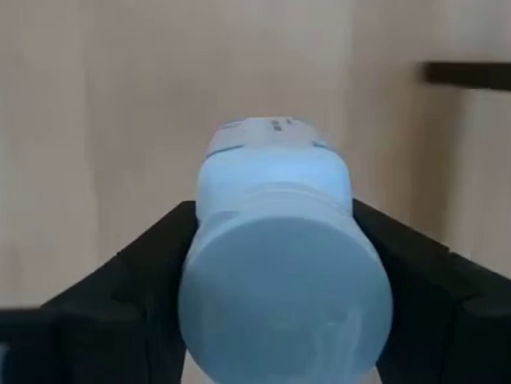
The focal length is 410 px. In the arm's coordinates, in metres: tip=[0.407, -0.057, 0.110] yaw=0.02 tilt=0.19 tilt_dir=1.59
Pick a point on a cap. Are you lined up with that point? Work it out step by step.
Cap: at (200, 270)
Where the gripper would land: (264, 222)
Offset right in the picture ≈ -0.014 m
Offset up in the picture ≈ 0.004 m
Picture right, in the arm's axes = (cos(yaw), sin(yaw)) = (cos(0.02), sin(0.02)) = (1.000, 0.020)
Picture up, in the arm's axes = (-sin(yaw), cos(yaw)) = (-0.020, 1.000)
Move = offset right · picture right + offset up · picture up = -0.014 · (1.000, 0.020) + 0.004 · (-0.020, 1.000) = (-0.014, 0.004) m
New position = tip + move = (0.407, -0.057) + (-0.014, 0.004) = (0.393, -0.053) m
Distance to move = √((-0.014)² + 0.004²) = 0.015 m
Lined up (within 0.02 m)? 0.015 < 0.02, so yes
